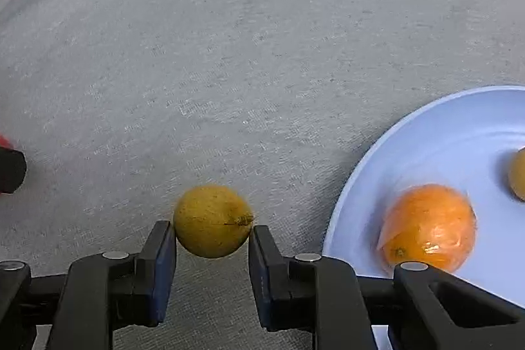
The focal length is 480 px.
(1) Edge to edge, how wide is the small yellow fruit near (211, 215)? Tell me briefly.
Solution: The small yellow fruit near (211, 215) is roughly 2.4cm across.
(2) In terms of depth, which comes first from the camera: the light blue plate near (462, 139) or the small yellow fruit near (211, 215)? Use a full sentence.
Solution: The light blue plate near (462, 139) and the small yellow fruit near (211, 215) differ in depth, and the closer of them is the small yellow fruit.
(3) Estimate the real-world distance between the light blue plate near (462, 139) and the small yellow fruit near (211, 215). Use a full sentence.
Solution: Going straight from the light blue plate near (462, 139) to the small yellow fruit near (211, 215) covers 13.9cm.
